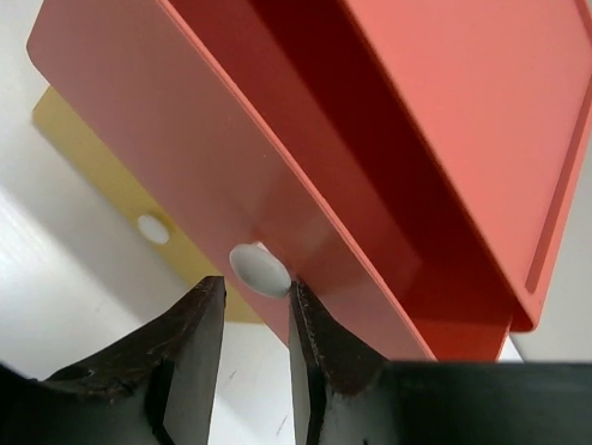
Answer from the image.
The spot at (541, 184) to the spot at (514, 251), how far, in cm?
4.5 cm

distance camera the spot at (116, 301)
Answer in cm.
29.4 cm

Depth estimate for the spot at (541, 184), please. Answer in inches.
8.3 in

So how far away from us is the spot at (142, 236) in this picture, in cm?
31.2 cm

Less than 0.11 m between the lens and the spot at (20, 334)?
No

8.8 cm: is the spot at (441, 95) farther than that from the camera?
Yes

